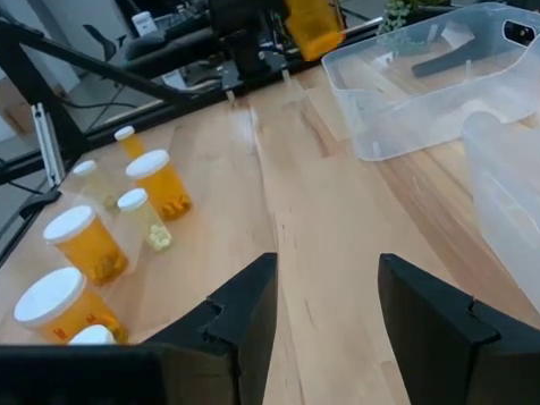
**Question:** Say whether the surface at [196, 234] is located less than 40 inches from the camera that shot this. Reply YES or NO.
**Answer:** YES.

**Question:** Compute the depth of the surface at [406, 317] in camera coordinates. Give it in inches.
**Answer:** 3.3 inches.

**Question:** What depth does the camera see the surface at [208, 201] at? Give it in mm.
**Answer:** 419 millimetres.

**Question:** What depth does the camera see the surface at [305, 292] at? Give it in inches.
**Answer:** 10.3 inches.

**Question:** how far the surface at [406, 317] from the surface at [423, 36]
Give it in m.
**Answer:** 0.450 metres.

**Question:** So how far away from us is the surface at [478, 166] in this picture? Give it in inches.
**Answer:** 8.2 inches.

